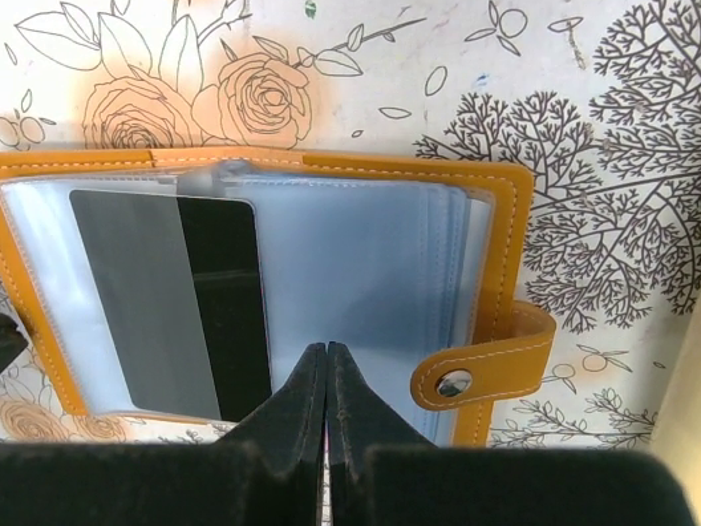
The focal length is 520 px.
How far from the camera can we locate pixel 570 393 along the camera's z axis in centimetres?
16.2

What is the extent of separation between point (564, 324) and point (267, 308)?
0.086 meters

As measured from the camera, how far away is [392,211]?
0.426 feet

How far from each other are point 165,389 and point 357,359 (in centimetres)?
7.3

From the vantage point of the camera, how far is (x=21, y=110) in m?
0.155

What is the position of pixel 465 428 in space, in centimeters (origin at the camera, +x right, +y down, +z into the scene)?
(3.6, 5.2, 16.1)

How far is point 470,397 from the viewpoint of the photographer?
0.439 ft

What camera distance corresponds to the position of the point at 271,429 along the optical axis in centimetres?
8.5

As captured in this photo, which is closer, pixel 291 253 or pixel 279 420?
pixel 279 420

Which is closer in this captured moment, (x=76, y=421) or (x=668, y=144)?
(x=668, y=144)

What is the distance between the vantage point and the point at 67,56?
14.3cm

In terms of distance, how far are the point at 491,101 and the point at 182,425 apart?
173 mm

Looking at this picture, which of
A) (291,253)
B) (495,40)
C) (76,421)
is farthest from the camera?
(76,421)

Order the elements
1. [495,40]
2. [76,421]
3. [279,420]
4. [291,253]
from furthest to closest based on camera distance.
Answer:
[76,421] → [291,253] → [495,40] → [279,420]

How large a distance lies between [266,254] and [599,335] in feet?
0.319

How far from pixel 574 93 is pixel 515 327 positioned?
0.200ft

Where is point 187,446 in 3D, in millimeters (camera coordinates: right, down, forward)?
(-11, 12, 34)

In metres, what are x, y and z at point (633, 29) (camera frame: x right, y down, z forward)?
(0.059, -0.049, 0.113)

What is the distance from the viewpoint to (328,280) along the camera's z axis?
143 mm

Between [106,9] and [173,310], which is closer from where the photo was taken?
[106,9]

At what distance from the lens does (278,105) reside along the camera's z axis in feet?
0.451

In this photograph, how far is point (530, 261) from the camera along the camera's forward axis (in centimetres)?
14.3

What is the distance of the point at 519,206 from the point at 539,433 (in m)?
0.086
